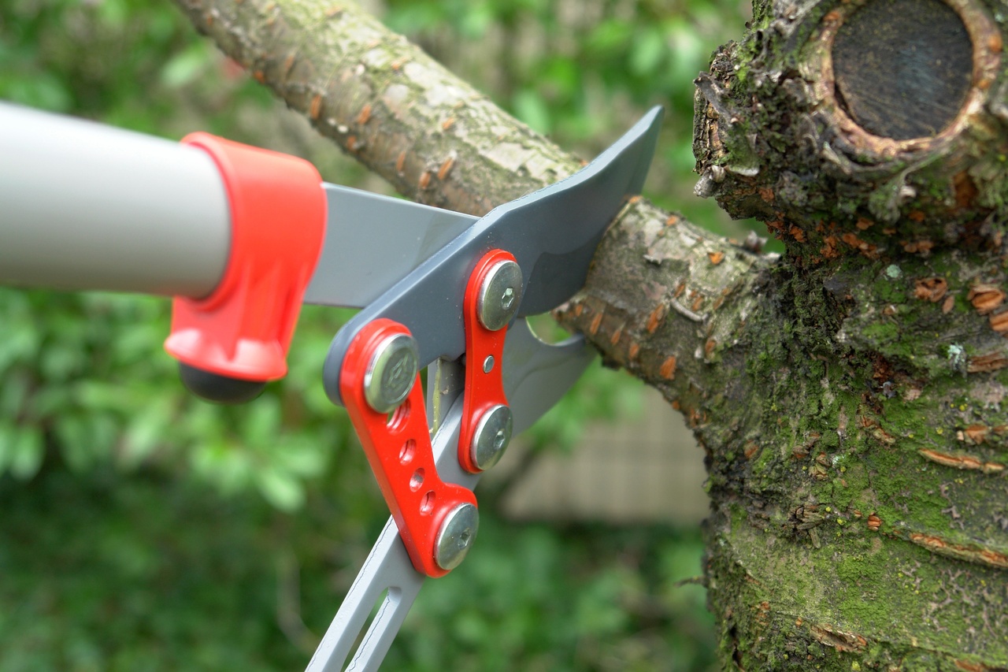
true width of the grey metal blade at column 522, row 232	3.7 centimetres.
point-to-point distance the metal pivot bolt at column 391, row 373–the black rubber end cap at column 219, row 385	4.9 centimetres.
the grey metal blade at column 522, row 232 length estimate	13.7 centimetres.
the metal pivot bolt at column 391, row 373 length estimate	2.3 centimetres.
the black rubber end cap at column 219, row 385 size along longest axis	2.1 centimetres.
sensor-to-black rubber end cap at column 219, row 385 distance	27.1 centimetres.
